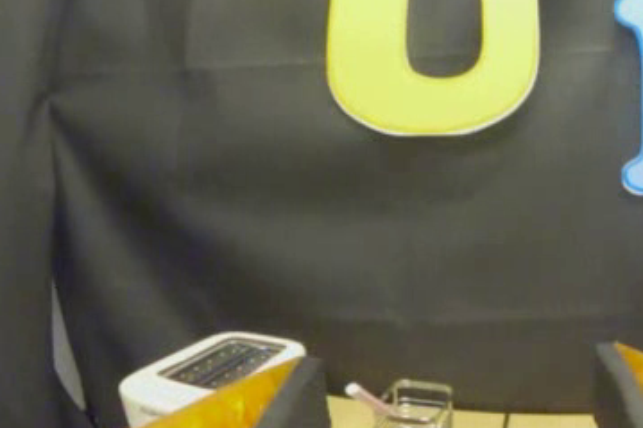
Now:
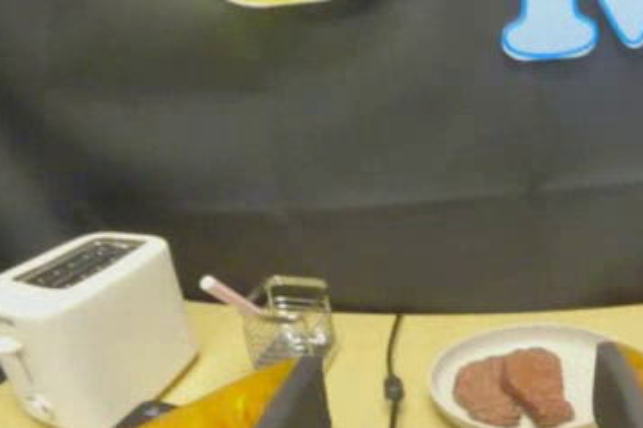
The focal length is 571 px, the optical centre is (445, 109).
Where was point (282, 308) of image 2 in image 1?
[406, 407]
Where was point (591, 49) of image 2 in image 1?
out of view
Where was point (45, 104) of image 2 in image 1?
[172, 200]
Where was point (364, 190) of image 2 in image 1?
[488, 305]
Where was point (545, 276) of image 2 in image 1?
out of view
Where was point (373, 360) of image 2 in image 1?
out of view
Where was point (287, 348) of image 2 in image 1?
out of view
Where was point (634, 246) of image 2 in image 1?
out of view
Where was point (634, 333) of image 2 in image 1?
out of view
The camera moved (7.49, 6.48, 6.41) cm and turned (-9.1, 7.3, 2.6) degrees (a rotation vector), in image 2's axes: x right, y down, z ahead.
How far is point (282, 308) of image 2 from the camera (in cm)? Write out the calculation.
Same point in image 1: (406, 407)
Lens distortion: too large to triangulate
Depth by eye ≈ 57.7 cm
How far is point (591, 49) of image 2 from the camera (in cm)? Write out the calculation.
Same point in image 1: out of view, so can't triangulate
Depth by eye ≈ 68.1 cm
